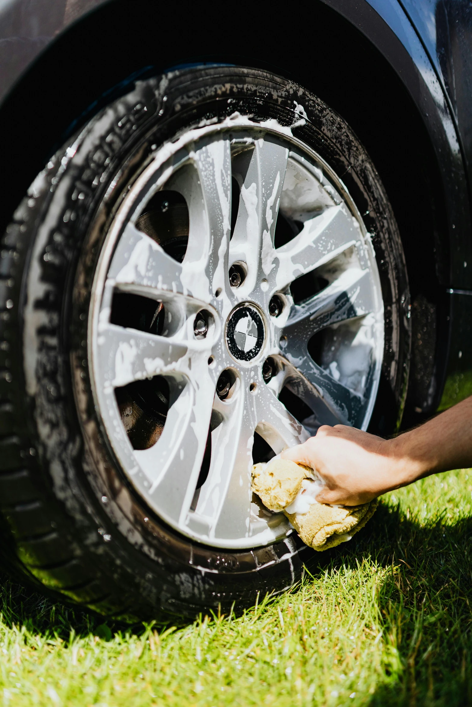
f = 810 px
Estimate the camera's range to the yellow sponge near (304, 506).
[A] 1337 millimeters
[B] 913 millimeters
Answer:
[B] 913 millimeters
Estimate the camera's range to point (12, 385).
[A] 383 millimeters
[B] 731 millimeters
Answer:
[B] 731 millimeters
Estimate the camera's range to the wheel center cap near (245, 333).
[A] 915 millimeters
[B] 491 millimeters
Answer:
[A] 915 millimeters
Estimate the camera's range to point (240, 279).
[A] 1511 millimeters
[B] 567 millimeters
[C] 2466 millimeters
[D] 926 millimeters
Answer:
[D] 926 millimeters
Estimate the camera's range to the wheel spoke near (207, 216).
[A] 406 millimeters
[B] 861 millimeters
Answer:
[B] 861 millimeters
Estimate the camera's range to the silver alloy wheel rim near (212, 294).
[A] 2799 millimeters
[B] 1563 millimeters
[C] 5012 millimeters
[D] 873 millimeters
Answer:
[D] 873 millimeters
